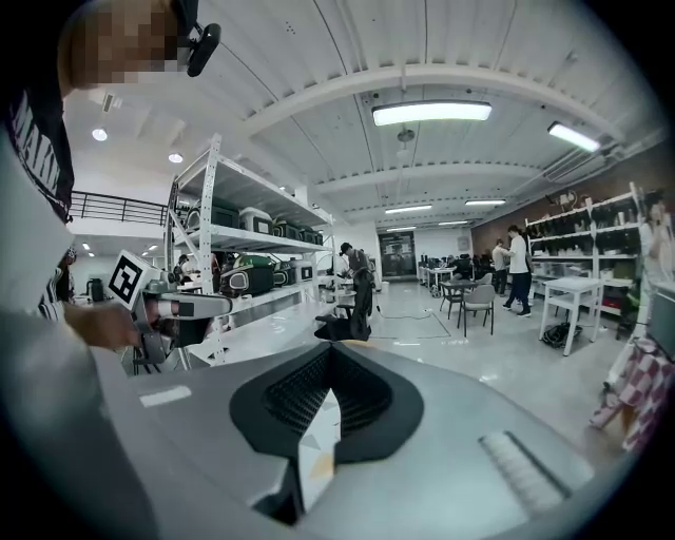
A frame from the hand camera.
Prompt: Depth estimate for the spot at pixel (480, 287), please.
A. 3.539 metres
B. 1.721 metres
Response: B

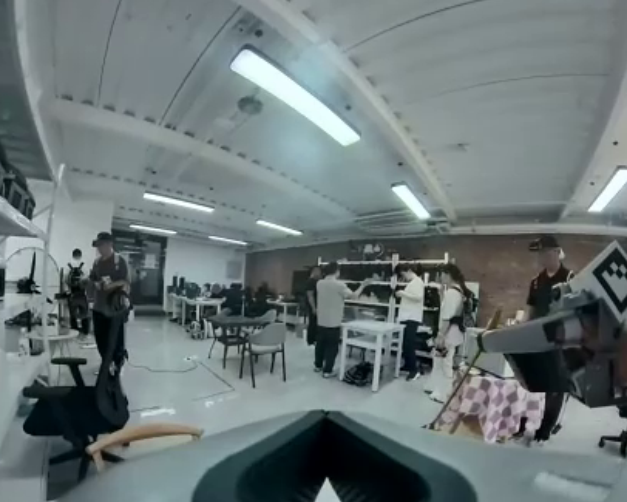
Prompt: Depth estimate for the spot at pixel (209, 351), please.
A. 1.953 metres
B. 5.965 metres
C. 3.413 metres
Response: C

